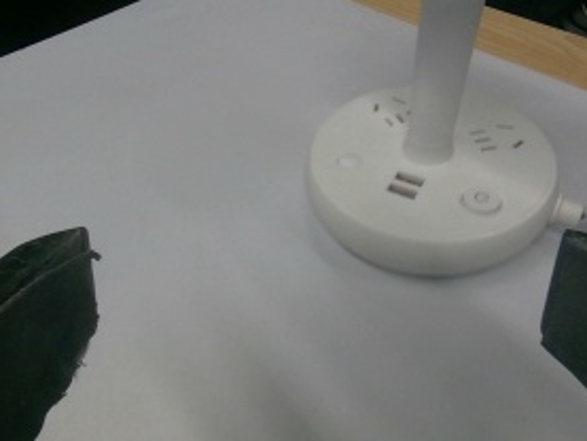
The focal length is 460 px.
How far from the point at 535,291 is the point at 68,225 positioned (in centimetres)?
23.9

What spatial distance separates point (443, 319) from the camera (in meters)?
0.200

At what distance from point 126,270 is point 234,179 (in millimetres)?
80

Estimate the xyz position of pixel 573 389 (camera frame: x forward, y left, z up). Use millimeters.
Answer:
(178, -105, -63)

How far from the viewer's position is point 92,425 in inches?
7.09

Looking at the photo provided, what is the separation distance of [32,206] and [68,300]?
0.739 feet

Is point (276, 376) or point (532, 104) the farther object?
point (532, 104)

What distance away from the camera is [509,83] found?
0.306 meters

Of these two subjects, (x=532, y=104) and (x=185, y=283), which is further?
(x=532, y=104)

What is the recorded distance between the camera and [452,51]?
0.179 metres

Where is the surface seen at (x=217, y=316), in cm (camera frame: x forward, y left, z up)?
(20.8, 3.5, -4.4)

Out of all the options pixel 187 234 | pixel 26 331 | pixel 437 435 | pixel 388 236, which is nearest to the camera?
pixel 26 331

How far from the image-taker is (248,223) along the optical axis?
9.61 inches

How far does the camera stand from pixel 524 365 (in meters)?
0.185

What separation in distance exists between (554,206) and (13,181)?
30.2 centimetres

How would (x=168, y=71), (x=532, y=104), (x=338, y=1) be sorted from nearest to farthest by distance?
(x=532, y=104)
(x=168, y=71)
(x=338, y=1)

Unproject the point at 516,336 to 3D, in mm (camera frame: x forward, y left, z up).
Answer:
(193, -91, -47)

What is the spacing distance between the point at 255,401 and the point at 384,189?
0.107 m

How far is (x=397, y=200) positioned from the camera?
0.207 m

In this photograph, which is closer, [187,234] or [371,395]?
[371,395]

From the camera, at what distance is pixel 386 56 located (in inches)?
13.44

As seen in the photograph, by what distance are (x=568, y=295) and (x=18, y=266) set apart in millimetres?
93

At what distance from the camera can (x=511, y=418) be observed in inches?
6.76
